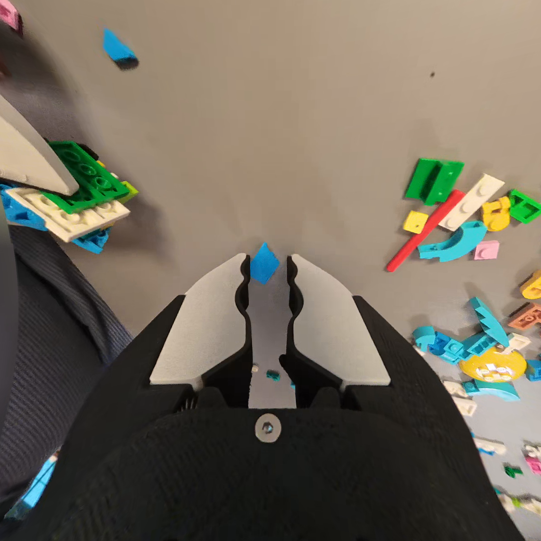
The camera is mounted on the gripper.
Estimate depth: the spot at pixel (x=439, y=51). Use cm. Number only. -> 7.8
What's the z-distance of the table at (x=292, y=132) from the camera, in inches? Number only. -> 4.2
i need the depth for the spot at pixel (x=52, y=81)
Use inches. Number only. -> 5.1
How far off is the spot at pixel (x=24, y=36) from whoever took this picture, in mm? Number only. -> 119
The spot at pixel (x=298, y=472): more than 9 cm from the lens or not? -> No.
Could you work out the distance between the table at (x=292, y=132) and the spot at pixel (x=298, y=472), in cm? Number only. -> 12.0
